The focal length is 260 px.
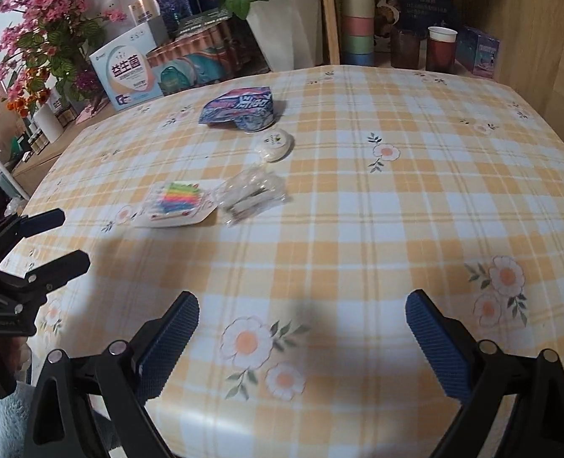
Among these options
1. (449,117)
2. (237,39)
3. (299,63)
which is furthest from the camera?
(237,39)

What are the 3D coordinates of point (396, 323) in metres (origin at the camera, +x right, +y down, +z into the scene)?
(0.077, 0.066, 0.158)

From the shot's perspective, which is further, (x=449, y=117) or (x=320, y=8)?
(x=320, y=8)

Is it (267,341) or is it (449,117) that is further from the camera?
(449,117)

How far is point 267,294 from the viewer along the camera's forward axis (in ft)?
0.627

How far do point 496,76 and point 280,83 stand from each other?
535mm

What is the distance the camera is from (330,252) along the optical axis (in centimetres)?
20.1

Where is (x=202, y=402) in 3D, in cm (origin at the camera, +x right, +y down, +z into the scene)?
(-5.9, 12.4, 14.9)

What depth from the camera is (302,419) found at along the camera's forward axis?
133 mm

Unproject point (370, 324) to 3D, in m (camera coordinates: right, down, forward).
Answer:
(0.060, 0.066, 0.161)

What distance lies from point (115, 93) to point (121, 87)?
0.138ft

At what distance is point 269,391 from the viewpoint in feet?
0.486

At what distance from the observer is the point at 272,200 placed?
245mm

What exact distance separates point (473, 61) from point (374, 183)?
54.2 centimetres

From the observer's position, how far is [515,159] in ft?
0.708

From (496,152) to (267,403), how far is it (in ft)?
1.177

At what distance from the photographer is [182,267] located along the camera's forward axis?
0.220m

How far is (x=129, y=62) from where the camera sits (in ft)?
1.747

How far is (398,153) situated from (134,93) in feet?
2.536

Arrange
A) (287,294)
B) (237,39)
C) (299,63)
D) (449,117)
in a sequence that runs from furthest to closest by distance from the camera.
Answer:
1. (237,39)
2. (299,63)
3. (449,117)
4. (287,294)

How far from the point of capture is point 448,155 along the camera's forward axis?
0.240m

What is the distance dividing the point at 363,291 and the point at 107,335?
0.234m

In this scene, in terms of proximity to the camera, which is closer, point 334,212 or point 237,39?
point 334,212
